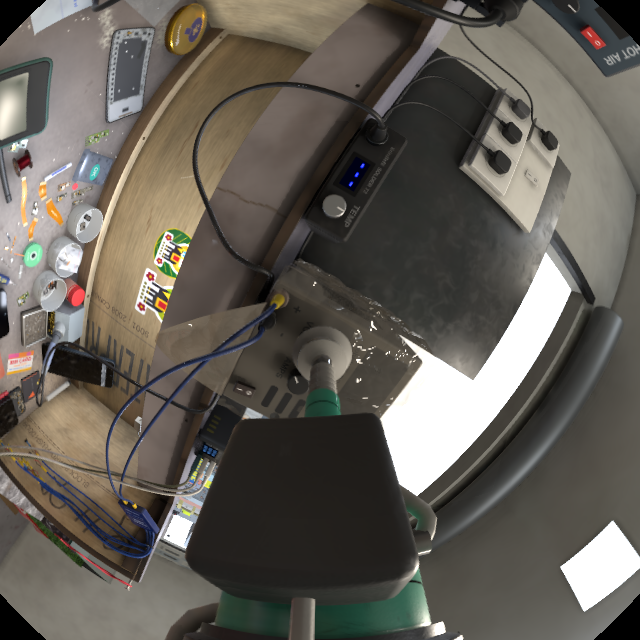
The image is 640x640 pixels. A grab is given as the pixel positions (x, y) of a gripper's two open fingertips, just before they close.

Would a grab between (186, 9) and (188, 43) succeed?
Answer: No

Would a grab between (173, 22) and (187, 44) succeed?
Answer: Yes

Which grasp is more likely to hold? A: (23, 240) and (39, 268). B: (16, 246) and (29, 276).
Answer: A

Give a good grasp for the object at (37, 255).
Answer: [[26, 236], [39, 270]]

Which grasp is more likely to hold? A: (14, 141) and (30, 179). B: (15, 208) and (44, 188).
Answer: A

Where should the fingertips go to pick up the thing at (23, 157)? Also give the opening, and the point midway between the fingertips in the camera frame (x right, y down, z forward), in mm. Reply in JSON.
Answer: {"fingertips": [[17, 146], [24, 177]], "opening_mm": 47, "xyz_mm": [-353, -186, 97]}

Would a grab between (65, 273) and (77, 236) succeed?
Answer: Yes

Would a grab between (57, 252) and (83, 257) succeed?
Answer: No

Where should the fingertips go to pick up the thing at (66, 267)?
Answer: [[57, 271], [66, 236]]

